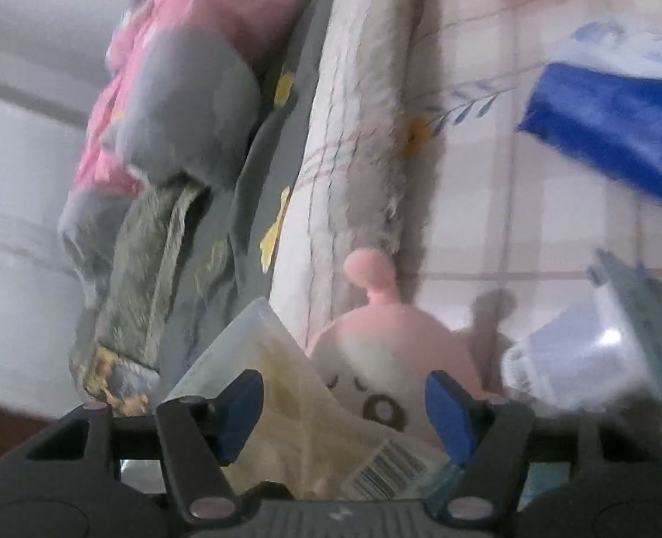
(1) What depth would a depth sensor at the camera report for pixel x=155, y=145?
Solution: About 46 cm.
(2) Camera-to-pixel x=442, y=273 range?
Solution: About 26 cm.
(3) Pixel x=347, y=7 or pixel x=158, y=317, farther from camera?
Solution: Pixel x=158, y=317.
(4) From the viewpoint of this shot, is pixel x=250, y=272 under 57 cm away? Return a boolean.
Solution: True
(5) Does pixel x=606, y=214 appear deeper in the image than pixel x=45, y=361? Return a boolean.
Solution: False
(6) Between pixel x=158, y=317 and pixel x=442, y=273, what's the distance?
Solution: About 43 cm.
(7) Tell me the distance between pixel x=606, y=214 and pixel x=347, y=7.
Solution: About 28 cm.
